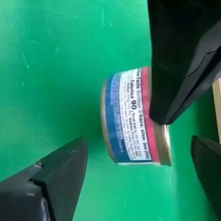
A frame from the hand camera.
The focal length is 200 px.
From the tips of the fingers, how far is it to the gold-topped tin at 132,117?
27 millimeters

